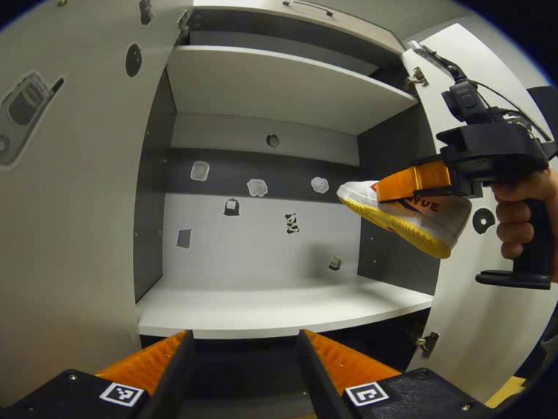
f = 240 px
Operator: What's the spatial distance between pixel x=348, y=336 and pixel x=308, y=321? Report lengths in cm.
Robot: ~33.8 centimeters
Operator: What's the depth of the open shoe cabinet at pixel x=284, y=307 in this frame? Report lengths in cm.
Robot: ~31.9 centimeters
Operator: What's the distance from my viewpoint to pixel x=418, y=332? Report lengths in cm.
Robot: ~32.0 centimeters
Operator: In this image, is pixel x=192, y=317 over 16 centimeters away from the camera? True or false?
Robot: true
